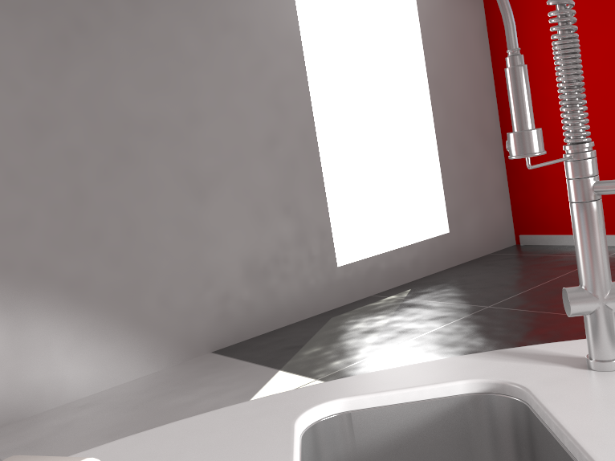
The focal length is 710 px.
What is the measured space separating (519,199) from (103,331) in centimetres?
409

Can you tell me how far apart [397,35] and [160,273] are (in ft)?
10.2

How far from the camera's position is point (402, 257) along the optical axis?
583 centimetres

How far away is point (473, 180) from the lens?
6395 mm

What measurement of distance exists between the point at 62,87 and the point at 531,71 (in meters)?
4.08

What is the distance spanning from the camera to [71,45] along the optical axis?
4.11 metres

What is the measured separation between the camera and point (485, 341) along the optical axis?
13.2 feet

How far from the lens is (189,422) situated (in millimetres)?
1039

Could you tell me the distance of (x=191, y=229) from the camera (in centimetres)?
461

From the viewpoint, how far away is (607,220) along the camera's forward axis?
603cm

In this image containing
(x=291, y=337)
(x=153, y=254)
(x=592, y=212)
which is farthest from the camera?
(x=291, y=337)

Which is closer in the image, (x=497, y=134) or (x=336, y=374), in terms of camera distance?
(x=336, y=374)

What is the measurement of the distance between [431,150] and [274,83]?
69.2 inches

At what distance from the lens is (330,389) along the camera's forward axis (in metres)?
1.08

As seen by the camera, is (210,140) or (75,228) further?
(210,140)

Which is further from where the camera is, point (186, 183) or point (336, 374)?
point (186, 183)

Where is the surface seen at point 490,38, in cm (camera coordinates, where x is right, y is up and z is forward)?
(167, 176, 653)

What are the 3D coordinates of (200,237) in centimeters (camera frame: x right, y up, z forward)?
(-70, -4, 465)

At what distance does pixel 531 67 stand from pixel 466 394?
5762 millimetres

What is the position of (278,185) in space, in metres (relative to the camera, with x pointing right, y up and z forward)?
(-0.20, 0.32, 5.06)

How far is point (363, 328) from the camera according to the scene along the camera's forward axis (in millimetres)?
4692

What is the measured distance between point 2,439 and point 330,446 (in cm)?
318

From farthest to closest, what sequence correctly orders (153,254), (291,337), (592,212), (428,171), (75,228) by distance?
(428,171), (291,337), (153,254), (75,228), (592,212)
